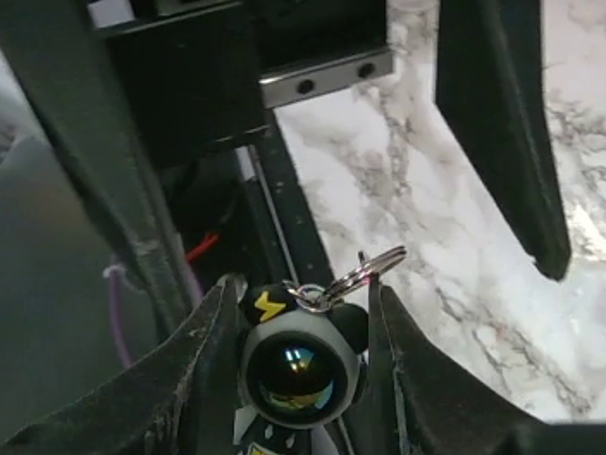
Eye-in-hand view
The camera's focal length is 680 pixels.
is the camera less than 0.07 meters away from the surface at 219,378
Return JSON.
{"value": false}

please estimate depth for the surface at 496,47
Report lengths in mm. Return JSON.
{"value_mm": 159}

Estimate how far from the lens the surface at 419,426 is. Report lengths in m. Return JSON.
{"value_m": 0.073}

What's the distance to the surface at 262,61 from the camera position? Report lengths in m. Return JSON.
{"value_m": 0.206}

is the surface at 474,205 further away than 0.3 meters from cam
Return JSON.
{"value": true}

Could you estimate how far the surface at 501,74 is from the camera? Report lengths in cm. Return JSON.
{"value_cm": 16.1}

